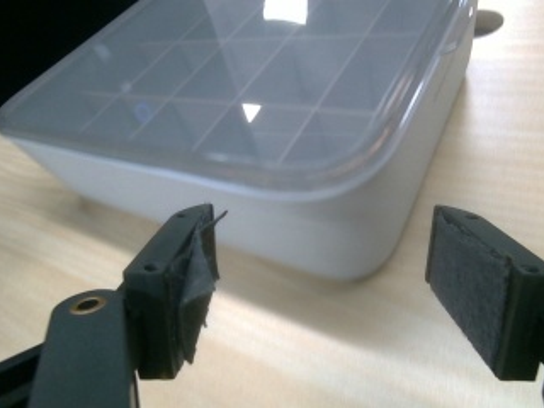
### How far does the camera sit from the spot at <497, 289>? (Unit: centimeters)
7.2

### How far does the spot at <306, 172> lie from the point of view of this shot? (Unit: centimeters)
14.6

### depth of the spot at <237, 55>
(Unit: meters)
0.283

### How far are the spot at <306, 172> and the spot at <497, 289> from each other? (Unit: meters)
0.086

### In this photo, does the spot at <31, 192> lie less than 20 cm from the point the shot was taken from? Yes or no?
no

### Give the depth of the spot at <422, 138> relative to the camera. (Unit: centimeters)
19.2

